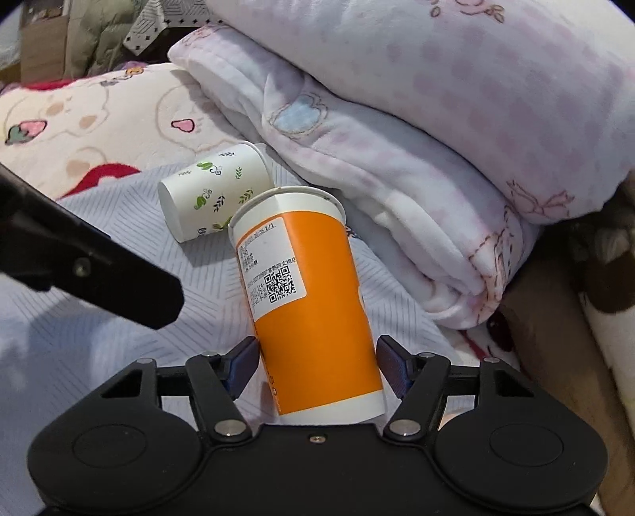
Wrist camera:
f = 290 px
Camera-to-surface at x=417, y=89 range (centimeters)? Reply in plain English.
Roughly 19.4cm from the viewpoint.

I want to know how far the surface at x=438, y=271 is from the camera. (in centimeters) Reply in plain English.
The depth is 23.2cm.

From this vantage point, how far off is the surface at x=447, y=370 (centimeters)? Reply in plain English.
Estimated at 8.2cm.

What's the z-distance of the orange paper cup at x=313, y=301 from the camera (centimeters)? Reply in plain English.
Depth: 13.2cm.

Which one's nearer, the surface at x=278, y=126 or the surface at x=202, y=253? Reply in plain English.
The surface at x=202, y=253 is nearer.

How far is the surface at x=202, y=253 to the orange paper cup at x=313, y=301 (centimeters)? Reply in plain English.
12.8cm

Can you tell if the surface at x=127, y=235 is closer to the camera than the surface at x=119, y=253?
Nope

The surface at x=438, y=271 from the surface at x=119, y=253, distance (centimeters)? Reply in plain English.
That's roughly 22.7cm.

